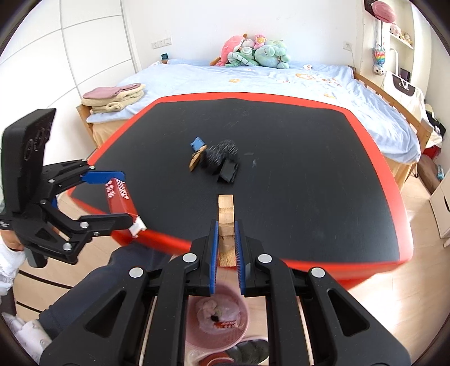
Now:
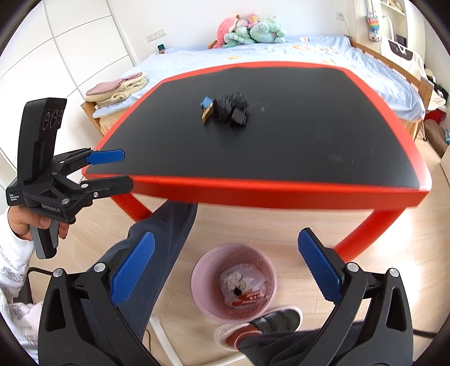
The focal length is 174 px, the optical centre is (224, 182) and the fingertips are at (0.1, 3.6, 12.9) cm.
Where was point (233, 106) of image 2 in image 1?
[224, 158]
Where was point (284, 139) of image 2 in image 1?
[271, 206]
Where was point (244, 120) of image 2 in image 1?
[233, 176]
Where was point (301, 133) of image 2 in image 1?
[289, 199]
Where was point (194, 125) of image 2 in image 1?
[181, 169]
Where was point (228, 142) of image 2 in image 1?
[214, 200]
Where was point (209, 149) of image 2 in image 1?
[193, 207]
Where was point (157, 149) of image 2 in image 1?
[142, 193]
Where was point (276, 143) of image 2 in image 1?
[261, 210]
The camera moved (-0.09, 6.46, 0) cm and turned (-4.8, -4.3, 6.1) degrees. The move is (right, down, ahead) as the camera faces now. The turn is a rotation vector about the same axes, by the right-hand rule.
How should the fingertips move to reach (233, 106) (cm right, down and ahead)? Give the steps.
Same point in image 1: (224, 158)
Lens distortion: too large to triangulate
Depth by eye: about 26.8 cm
Right of the camera: about 1.5 cm
Down from the camera: about -12.7 cm
From the fingertips = (right, down, depth) - fingertips = (1.5, -12.7, 26.8) - (0.1, 3.6, 12.9) = (1.4, -16.3, 13.9) cm
Between the fingers? no
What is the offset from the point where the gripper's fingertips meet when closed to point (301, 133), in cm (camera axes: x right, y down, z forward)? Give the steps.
Same point in image 1: (289, 199)
Lens distortion: too large to triangulate
Depth by eye: about 22.5 cm
Right of the camera: about 11.0 cm
Down from the camera: about -7.2 cm
From the fingertips = (right, down, depth) - fingertips = (11.0, -7.2, 22.5) - (0.1, 3.6, 12.9) = (10.9, -10.8, 9.6) cm
Between the fingers? no
